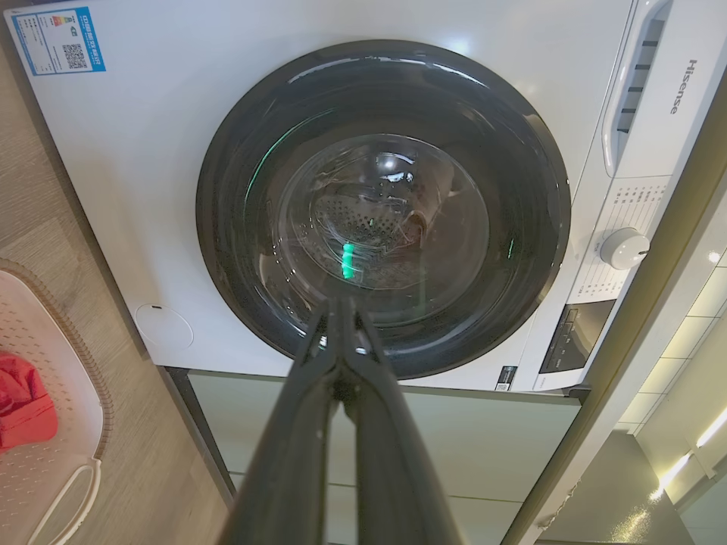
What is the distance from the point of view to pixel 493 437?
78.1 cm

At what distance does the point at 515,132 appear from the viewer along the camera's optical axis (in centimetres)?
38.6

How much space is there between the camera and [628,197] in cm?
44.5

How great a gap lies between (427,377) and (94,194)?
0.611 metres

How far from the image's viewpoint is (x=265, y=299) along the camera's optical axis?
550mm

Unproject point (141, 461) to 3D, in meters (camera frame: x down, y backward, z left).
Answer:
(0.398, -0.765, 0.464)

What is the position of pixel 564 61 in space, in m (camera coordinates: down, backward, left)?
(-0.212, -0.369, -0.202)

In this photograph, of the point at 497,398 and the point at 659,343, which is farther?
the point at 497,398

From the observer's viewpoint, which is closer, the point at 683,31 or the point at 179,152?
the point at 683,31

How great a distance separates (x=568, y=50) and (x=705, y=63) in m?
0.139

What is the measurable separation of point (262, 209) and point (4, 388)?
35.5 centimetres

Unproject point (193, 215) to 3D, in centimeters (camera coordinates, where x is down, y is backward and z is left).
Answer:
(-8.1, -51.4, 23.9)

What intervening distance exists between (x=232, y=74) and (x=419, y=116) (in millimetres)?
214

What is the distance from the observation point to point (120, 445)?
27.38 inches

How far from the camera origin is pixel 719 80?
1.210 ft

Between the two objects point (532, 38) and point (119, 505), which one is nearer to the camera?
point (532, 38)

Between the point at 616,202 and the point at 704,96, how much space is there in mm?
133

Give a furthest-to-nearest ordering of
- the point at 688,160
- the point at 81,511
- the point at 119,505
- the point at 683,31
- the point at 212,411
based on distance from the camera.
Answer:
the point at 212,411 → the point at 119,505 → the point at 688,160 → the point at 81,511 → the point at 683,31

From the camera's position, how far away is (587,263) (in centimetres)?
50.2

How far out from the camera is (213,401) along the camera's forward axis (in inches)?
31.97

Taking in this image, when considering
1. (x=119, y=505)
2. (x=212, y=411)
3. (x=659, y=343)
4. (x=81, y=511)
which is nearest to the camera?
(x=81, y=511)

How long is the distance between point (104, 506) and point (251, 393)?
12.61 inches

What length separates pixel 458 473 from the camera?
0.883 meters
